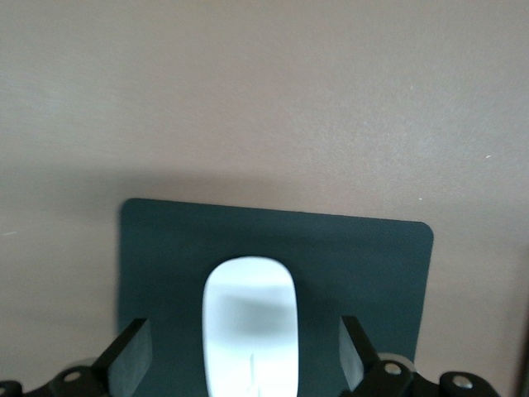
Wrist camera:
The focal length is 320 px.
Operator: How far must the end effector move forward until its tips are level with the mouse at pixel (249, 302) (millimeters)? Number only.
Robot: 36
